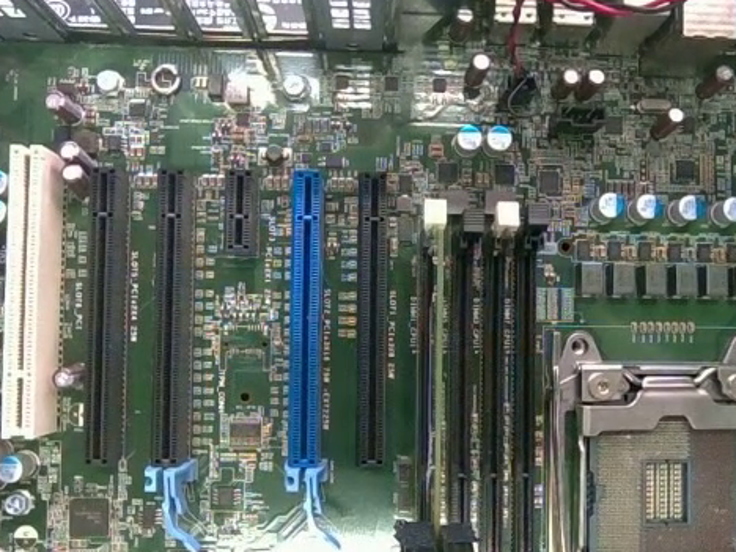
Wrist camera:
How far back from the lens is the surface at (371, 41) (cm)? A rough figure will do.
Maybe 20 centimetres.

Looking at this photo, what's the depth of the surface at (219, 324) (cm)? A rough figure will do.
The surface at (219, 324) sits about 20 centimetres away.

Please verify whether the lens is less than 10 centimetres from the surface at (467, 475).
No

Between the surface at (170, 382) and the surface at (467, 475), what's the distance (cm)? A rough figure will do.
About 10 centimetres, straight-line.

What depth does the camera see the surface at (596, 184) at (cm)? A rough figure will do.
20 centimetres from the camera.

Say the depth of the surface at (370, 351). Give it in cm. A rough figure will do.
About 20 centimetres.

